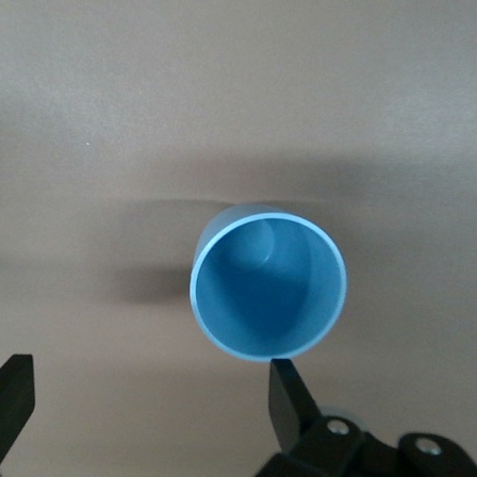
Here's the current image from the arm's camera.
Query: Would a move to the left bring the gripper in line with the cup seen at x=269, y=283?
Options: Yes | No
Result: No
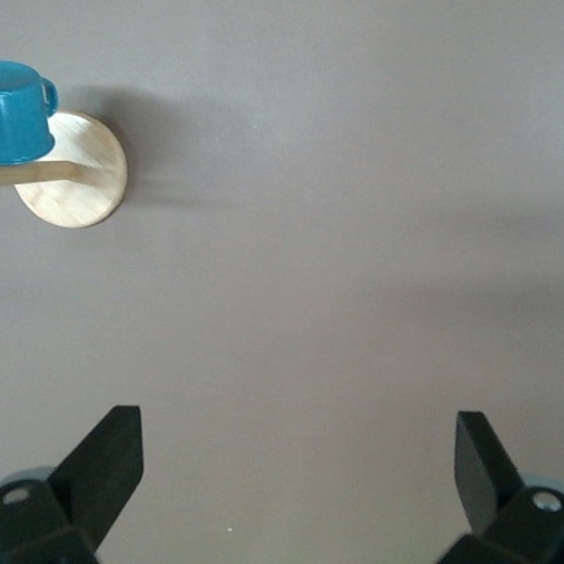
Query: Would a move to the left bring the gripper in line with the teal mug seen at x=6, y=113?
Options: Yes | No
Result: Yes
